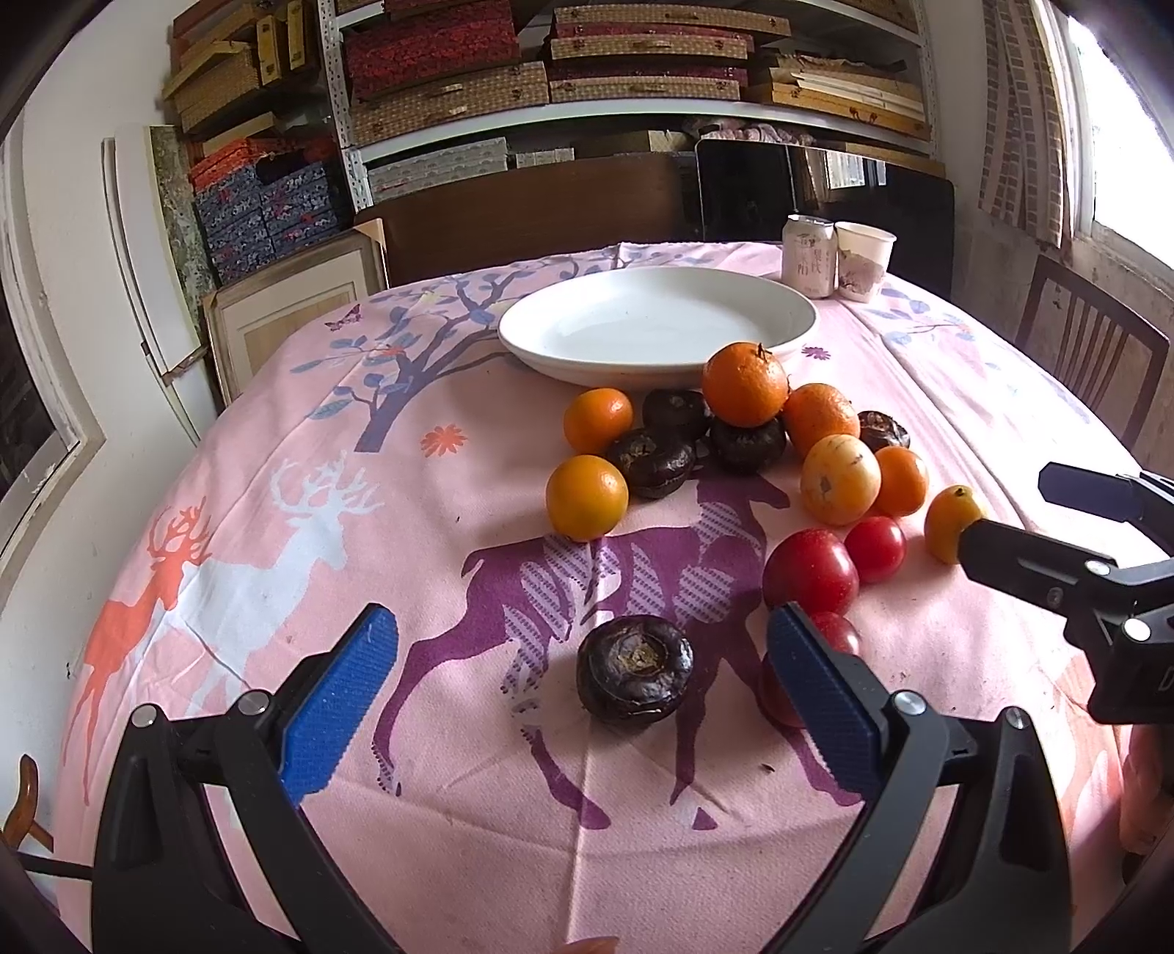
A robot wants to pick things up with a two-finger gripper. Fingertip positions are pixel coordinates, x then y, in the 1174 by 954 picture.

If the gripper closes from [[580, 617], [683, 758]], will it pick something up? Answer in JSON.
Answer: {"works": true}

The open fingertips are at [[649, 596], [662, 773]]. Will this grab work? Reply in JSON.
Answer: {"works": true}

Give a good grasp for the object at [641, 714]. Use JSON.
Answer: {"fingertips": [[550, 680], [720, 674]]}

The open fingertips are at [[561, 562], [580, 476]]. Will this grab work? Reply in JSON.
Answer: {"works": true}

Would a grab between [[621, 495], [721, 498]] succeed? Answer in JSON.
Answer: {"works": false, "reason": "finger_hits_object"}

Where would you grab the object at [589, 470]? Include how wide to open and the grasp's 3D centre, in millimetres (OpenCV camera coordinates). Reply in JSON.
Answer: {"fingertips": [[520, 528], [660, 501]], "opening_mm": 67, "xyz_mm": [4, 15, 210]}

